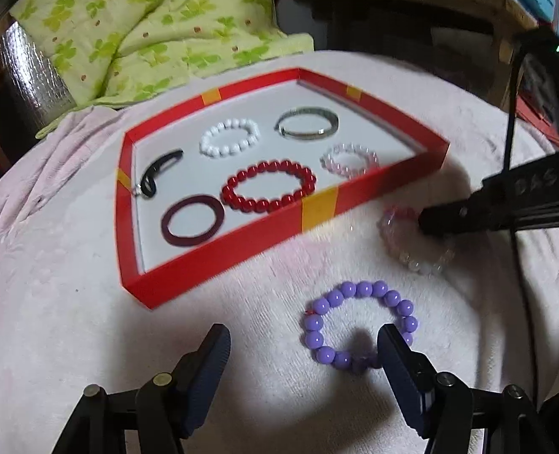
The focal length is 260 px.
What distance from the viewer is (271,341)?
0.13 metres

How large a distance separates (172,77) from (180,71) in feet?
0.13

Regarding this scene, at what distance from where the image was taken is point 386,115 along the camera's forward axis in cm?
23.8

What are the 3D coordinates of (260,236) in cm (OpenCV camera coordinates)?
(-1.1, 0.5, 15.1)

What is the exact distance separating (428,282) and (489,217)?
5.5 centimetres

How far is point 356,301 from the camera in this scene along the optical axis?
13.5 centimetres

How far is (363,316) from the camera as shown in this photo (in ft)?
0.42

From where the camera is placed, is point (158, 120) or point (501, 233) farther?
point (158, 120)

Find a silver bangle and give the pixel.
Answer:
(307, 123)

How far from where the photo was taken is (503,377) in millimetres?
90

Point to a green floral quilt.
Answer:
(155, 35)

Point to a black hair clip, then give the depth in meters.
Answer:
(149,183), 0.220 meters

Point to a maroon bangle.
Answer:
(193,221)

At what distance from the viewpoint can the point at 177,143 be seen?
0.28 metres

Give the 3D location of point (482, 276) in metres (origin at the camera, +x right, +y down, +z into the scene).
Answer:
(0.134, 0.029, 0.131)

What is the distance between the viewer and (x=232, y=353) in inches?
5.01

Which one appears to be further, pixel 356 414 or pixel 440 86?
pixel 440 86

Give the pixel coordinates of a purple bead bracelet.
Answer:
[359,286]

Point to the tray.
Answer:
[319, 212]

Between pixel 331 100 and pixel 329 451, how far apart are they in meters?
0.35

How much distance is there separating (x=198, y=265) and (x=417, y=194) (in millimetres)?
167

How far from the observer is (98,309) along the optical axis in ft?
0.52

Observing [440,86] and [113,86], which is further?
[113,86]
